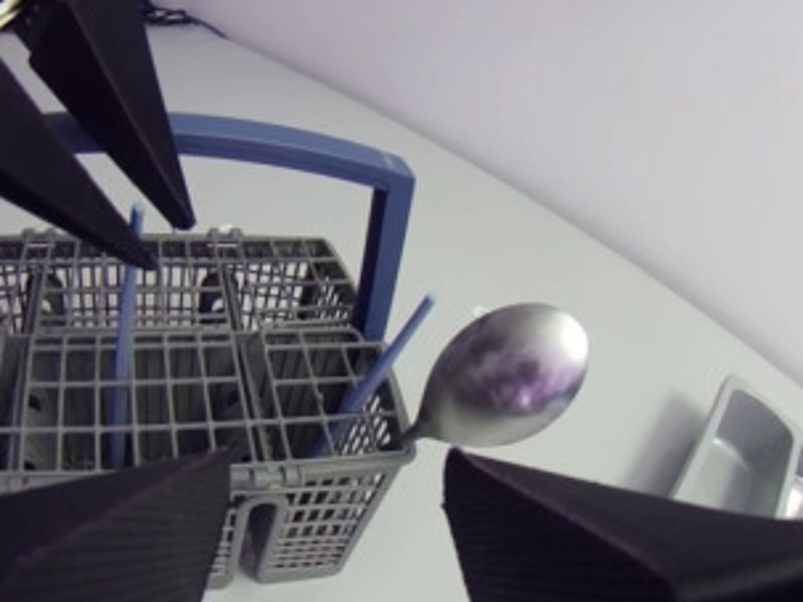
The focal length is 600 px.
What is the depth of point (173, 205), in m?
0.171
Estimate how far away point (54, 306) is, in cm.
26.3
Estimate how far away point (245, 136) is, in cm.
20.1
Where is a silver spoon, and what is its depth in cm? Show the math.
Position in the image: (507, 375)
Edge pixels: (430, 373), (584, 373)
Span in pixels = 584 - 430 = 154 px
True span ≈ 5.2 cm
Depth = focal length * true span / span in pixels = 600 * 5.2 / 154 = 20.3 cm
